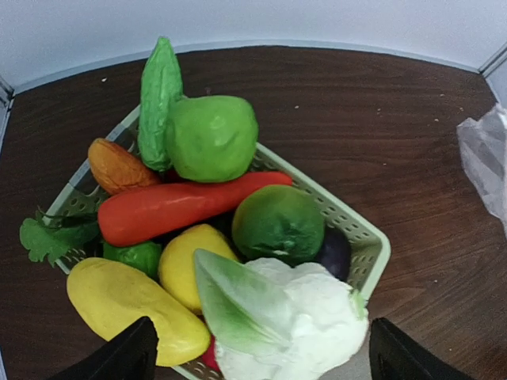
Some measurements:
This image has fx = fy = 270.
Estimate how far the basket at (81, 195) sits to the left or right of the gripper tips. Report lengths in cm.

Around 18.4 centimetres left.

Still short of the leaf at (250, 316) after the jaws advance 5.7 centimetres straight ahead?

No

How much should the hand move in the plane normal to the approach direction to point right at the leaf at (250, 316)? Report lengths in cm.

The gripper should go 0.7 centimetres left and 3.2 centimetres down.

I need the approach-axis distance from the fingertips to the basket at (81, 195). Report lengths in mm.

Looks like 145 millimetres.

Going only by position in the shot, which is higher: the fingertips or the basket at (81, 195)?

In the shot, the basket at (81, 195) appears higher than the fingertips.

